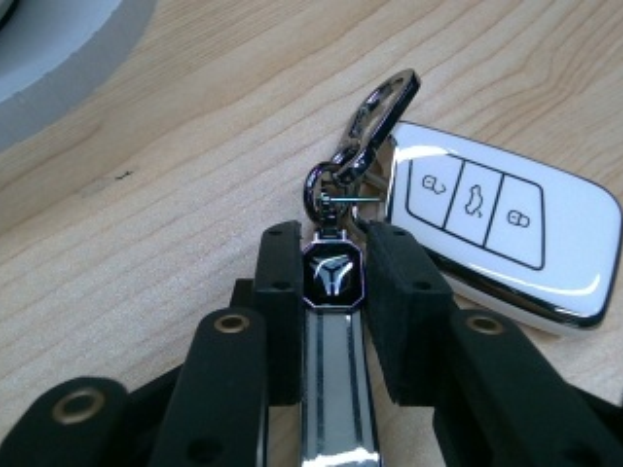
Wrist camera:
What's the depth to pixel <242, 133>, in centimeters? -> 13.2cm.
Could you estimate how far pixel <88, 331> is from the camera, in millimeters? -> 106mm.
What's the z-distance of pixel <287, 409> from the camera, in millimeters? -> 85mm.
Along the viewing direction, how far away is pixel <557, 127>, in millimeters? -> 137mm.
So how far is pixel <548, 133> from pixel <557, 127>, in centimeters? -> 0.4cm.
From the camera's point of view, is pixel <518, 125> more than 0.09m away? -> Yep.
